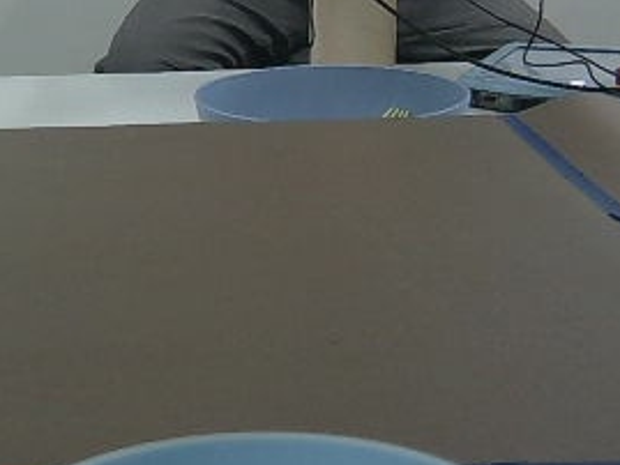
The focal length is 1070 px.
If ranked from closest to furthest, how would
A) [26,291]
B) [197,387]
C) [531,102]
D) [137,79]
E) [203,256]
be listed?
[197,387]
[26,291]
[203,256]
[531,102]
[137,79]

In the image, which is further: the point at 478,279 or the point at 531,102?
the point at 531,102

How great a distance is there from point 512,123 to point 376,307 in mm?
291

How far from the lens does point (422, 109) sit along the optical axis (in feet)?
2.716

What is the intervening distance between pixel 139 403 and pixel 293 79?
551 mm

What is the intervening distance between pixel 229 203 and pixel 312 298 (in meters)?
0.122

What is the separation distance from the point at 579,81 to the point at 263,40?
0.497m

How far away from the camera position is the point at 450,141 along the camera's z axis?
0.629 m

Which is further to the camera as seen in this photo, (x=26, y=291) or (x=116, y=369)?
(x=26, y=291)

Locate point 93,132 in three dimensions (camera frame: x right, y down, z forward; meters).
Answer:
(-0.135, -0.062, 0.657)

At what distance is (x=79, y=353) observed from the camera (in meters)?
0.371

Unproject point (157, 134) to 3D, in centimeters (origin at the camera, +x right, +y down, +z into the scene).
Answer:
(-9.3, -6.0, 65.0)

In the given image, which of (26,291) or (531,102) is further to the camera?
(531,102)

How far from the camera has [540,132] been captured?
64.7 centimetres

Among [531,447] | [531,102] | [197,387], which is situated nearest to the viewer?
[531,447]

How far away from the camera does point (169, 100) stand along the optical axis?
1191 millimetres

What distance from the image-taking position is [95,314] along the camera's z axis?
403 mm

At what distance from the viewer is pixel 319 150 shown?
615mm

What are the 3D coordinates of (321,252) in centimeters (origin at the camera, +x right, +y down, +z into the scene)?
(0.5, 0.8, 46.3)

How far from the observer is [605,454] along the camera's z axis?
317mm

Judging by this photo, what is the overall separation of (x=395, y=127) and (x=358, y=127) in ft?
0.072

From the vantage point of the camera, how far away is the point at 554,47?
127.7 cm

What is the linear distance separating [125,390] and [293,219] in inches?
6.79
